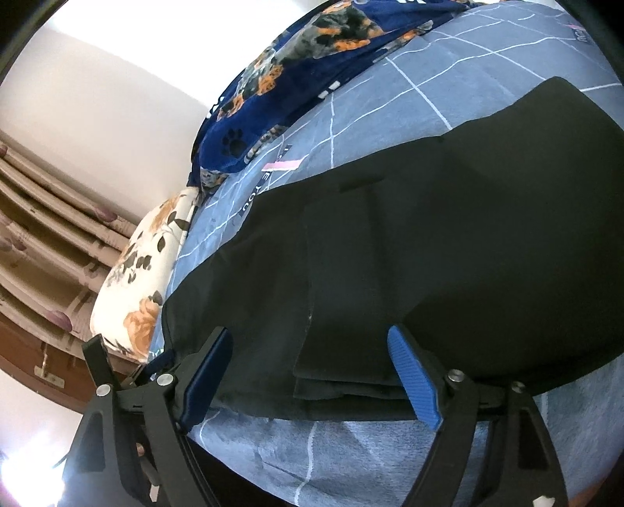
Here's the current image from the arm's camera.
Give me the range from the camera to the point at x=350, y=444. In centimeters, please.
10.3 cm
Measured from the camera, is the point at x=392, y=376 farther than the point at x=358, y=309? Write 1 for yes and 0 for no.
0
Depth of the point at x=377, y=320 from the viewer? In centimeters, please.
12.0 cm
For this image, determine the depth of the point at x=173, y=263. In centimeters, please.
63.3 cm
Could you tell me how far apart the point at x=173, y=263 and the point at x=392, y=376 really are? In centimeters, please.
69.4 cm
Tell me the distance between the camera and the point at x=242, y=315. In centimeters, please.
21.8 cm
